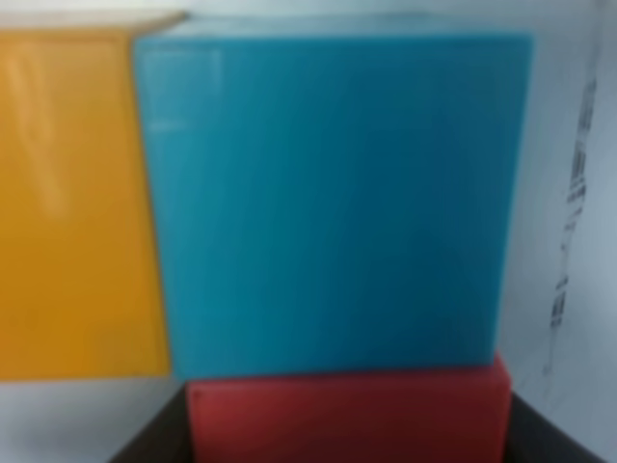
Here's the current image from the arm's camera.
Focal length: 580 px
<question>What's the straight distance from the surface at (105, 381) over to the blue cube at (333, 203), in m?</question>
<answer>I'd say 0.057m.</answer>
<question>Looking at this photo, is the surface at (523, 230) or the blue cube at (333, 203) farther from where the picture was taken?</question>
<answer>Farther: the surface at (523, 230)</answer>
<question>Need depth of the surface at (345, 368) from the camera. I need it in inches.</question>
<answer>The surface at (345, 368) sits about 3.3in away.</answer>
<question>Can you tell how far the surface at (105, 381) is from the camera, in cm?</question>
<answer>That's 10.3cm.</answer>
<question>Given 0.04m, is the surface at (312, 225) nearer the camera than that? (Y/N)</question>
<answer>N.</answer>
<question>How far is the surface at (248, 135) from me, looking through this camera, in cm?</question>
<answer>Approximately 7.1cm.</answer>
